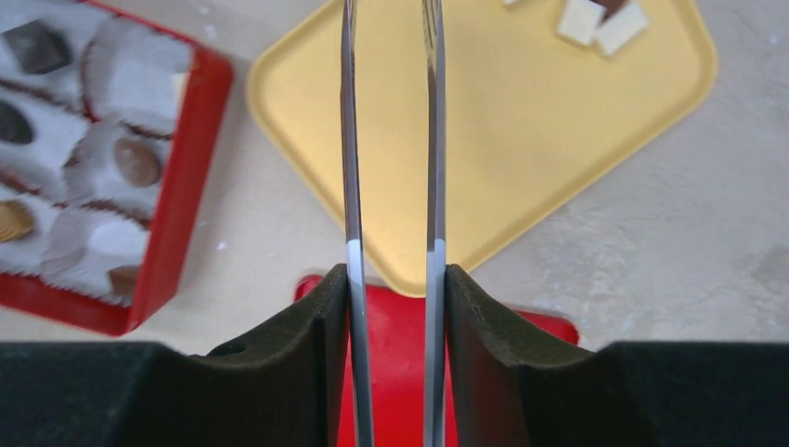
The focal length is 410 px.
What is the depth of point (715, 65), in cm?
30.5
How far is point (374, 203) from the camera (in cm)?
31.8
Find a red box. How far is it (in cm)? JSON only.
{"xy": [70, 307], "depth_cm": 28.2}
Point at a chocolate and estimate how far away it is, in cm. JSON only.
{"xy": [138, 165], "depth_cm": 28.2}
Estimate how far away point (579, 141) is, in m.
0.320
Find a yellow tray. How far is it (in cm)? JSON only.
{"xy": [557, 109], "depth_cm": 31.3}
